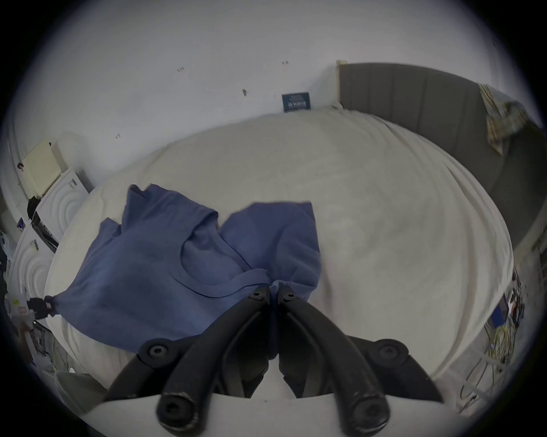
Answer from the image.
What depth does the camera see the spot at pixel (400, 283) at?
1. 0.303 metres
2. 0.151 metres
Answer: 2
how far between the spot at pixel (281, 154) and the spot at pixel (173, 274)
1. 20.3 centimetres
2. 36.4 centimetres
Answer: 2
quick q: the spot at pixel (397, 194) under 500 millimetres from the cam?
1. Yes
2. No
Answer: 1
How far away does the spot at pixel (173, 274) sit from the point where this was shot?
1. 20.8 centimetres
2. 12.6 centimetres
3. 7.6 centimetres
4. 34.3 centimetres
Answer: 1
